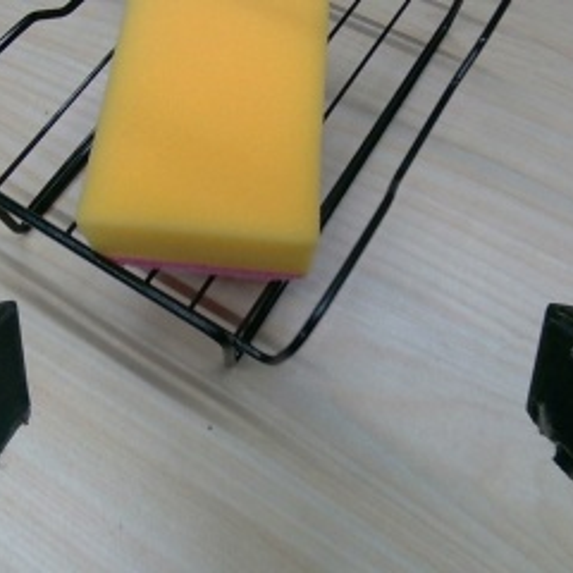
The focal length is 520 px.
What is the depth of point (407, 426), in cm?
18.7
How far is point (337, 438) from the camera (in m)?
0.186
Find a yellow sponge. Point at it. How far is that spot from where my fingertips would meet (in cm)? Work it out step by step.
Where the fingertips would meet: pixel (269, 326), depth ≈ 11.2 cm
Yellow sponge: pixel (201, 180), depth ≈ 15.1 cm
Ahead = object depth − fingertip depth = 15.1 − 11.2 = 3.9 cm
Right of the fingertips ≈ -1.6 cm
Down from the fingertips ≈ -3.9 cm
Straight-line distance = √(ahead² + right² + down²) = √(3.9² + (-1.6)² + (-3.9)²) = 5.7 cm
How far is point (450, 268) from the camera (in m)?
0.208
